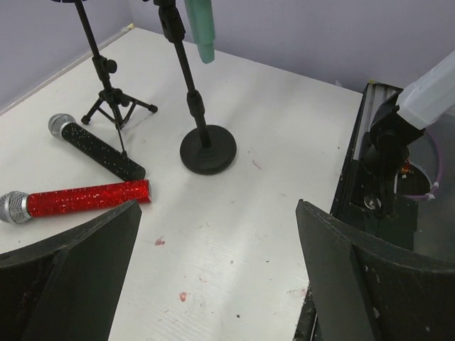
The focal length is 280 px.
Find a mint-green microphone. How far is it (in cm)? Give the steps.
Pixel: (200, 11)
Edge pixels: (192, 32), (214, 29)
Size in the image = √((214 − 192)² + (32 − 29)²) = 22 px
Physical size ≈ 2.8 cm
Distance from the camera = focal length × physical size / size in the image = 280 × 2.8 / 22 = 35.6 cm
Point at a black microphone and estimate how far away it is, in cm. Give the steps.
Pixel: (64, 127)
Edge pixels: (91, 158), (102, 140)
Size in the image = √((102 − 91)² + (158 − 140)²) = 21 px
Physical size ≈ 3.8 cm
Distance from the camera = focal length × physical size / size in the image = 280 × 3.8 / 21 = 50.7 cm
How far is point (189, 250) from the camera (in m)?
0.43
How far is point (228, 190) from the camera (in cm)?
50.5
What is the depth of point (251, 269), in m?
0.42
